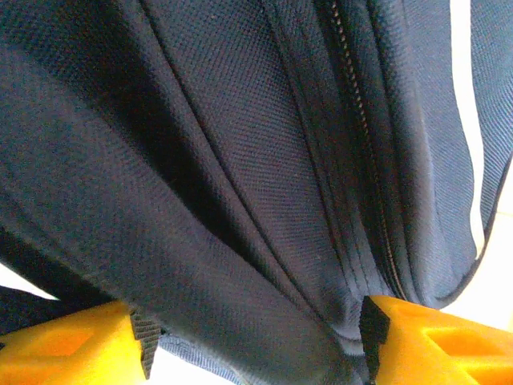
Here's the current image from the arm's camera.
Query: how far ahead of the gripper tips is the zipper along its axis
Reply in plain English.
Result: For the fingertips to be even with the zipper, the arm must advance 31 mm.
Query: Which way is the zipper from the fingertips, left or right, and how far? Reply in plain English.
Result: To line the gripper up with the zipper, it needs to move 52 mm to the right.
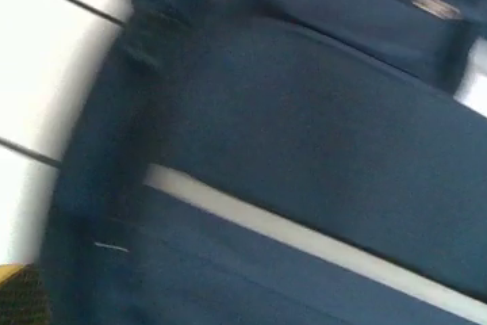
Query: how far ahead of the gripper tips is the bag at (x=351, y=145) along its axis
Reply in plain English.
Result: For the fingertips to be even with the bag, the arm must advance 142 mm.
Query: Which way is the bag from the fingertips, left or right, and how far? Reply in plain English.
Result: To line the gripper up with the bag, it needs to move 23 mm to the right.
